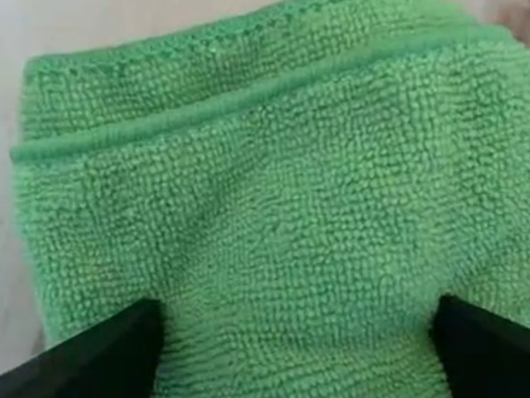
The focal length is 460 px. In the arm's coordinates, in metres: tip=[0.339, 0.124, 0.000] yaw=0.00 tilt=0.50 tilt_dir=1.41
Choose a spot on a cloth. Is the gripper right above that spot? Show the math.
Cloth: pixel (289, 246)
Where the gripper would land: (304, 324)
Gap right in the image ≈ -0.006 m
Gap up in the image ≈ 0.016 m
Image right, in the arm's axes = (cos(yaw), sin(yaw)) = (cos(0.00), sin(0.00)) = (1.000, 0.000)
Image up, in the arm's axes = (-sin(yaw), cos(yaw)) = (0.000, 1.000)
Move = gap right × image right + gap up × image up = -0.006 × (1.000, 0.000) + 0.016 × (0.000, 1.000) = (-0.006, 0.016) m
New position = tip + move = (0.339, 0.124) + (-0.006, 0.016) = (0.333, 0.140) m
Distance to move = √((-0.006)² + 0.016²) = 0.017 m
Lined up (within 0.02 m)? 0.017 < 0.02, so yes
